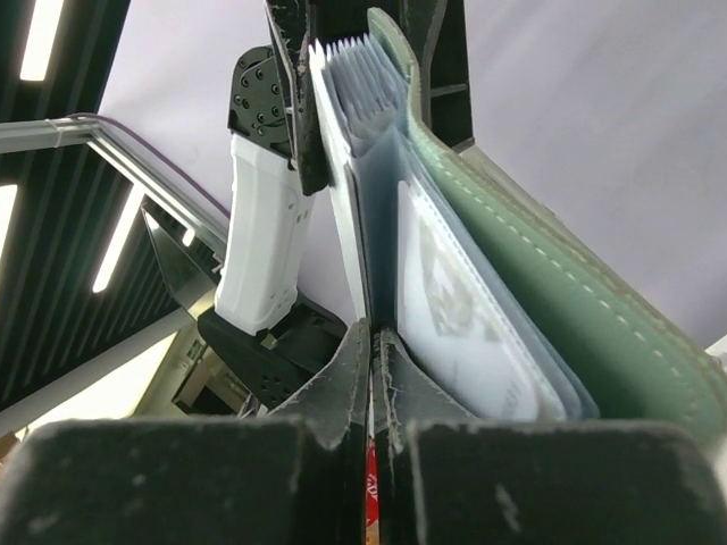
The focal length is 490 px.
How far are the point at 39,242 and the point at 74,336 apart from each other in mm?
1241

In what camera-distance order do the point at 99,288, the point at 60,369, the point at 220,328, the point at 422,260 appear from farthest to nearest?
the point at 60,369
the point at 99,288
the point at 220,328
the point at 422,260

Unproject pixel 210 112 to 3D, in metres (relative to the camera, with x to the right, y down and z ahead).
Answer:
(-0.236, -0.247, 0.766)

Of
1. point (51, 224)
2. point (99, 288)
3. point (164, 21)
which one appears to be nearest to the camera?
point (164, 21)

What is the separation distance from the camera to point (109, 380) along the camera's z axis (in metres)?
4.222

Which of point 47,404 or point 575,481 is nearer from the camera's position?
point 575,481

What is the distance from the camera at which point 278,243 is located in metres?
0.390

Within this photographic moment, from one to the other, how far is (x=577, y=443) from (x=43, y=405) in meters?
4.517

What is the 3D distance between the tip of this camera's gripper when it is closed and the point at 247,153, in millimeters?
237

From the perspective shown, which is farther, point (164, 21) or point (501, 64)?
point (164, 21)

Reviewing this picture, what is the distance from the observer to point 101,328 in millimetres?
4019

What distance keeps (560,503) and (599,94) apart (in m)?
0.635

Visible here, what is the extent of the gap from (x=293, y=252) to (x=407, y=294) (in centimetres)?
29.2

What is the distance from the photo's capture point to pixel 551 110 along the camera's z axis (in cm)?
58.9

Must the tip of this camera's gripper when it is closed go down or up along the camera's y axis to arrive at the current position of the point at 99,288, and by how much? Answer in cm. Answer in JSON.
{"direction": "down", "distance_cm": 10.2}

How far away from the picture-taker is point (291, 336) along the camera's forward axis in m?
0.452

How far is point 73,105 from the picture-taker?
88.86 inches

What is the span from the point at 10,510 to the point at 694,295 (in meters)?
0.718

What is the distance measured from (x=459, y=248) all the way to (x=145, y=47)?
2.736 feet

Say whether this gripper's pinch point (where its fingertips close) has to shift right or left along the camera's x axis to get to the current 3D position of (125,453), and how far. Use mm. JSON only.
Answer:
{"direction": "left", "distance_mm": 19}

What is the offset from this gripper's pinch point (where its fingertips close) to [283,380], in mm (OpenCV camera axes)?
(-72, 77, 281)

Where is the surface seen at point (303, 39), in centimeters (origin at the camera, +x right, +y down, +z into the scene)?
(-2.2, -8.5, 18.0)

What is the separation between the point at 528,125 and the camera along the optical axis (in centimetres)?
60.5

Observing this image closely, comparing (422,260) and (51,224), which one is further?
(51,224)

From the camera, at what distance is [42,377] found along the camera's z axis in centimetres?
375.8

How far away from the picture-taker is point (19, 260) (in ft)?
8.994

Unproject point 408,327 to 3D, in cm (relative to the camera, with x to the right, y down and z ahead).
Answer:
(1.2, 1.4, 12.9)
